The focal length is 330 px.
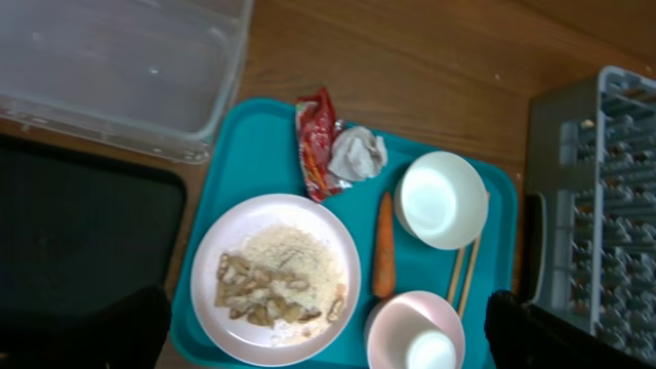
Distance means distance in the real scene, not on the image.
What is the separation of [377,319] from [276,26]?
387 mm

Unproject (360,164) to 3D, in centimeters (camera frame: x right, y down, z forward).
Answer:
(3.5, -2.4, 37.5)

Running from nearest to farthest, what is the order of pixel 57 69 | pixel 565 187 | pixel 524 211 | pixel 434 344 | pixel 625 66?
pixel 434 344 → pixel 57 69 → pixel 565 187 → pixel 524 211 → pixel 625 66

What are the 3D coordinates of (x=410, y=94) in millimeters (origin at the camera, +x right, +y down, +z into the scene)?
(115, -129, 472)

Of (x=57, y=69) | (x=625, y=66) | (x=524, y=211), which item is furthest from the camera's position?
(x=625, y=66)

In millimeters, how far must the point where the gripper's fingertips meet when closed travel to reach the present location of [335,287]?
311

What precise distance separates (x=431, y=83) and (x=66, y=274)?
0.504m

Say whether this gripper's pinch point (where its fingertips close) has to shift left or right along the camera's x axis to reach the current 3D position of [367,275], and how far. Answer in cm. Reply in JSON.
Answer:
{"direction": "right", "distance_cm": 4.8}

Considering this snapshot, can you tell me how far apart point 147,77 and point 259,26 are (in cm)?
15.4

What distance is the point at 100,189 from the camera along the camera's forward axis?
1.170 ft

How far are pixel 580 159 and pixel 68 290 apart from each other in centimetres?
61.7

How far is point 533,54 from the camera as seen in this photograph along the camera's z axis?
542 millimetres

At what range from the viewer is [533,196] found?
1.582 feet

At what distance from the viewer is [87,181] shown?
0.354m

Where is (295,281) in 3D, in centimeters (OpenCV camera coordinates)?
(-3.8, 10.7, 37.3)

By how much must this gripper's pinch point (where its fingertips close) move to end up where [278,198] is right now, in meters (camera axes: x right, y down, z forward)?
(-0.057, -0.019, 0.285)

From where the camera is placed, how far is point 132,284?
35.1 cm

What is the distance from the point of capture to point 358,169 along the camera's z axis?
14.82 inches

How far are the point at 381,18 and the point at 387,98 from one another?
0.122 m

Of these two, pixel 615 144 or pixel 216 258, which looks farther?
pixel 615 144

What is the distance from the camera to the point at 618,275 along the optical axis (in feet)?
1.632

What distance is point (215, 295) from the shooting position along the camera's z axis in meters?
0.362

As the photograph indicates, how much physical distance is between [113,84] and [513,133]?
0.545 metres

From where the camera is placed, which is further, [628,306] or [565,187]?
[628,306]

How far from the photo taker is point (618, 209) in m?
0.506

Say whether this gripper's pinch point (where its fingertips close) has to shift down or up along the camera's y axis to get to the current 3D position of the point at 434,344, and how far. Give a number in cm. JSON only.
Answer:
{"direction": "down", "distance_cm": 12.8}

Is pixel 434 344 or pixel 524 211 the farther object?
pixel 524 211
